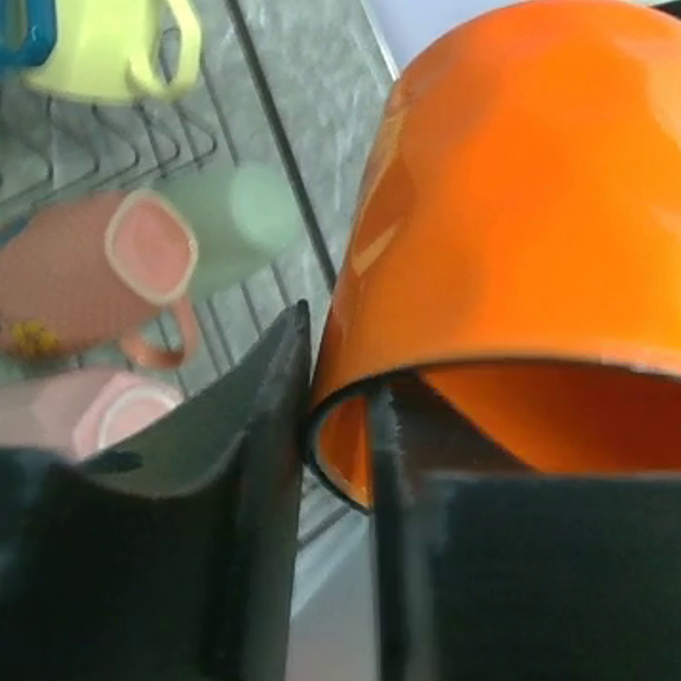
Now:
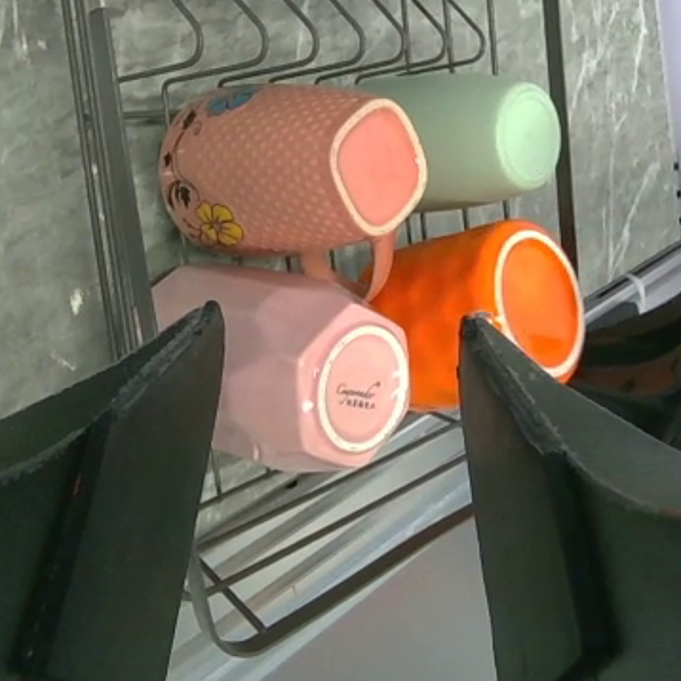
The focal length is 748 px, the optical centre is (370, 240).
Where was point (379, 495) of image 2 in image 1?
hidden
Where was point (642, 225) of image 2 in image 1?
hidden
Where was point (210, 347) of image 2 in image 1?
on the gripper
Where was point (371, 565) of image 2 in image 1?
hidden
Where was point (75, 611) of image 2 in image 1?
on the gripper
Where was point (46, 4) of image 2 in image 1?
out of view
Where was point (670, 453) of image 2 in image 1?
on the gripper
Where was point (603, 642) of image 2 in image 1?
on the gripper
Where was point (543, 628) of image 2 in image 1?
on the gripper
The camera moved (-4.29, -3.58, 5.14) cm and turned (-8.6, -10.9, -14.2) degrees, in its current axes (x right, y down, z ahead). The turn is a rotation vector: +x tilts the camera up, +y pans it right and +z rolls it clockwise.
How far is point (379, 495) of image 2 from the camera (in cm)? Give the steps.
In image 1: hidden, so can't triangulate
Depth by eye: about 47.5 cm
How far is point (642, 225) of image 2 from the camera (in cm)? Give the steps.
In image 1: hidden, so can't triangulate
Depth by eye: about 70.9 cm
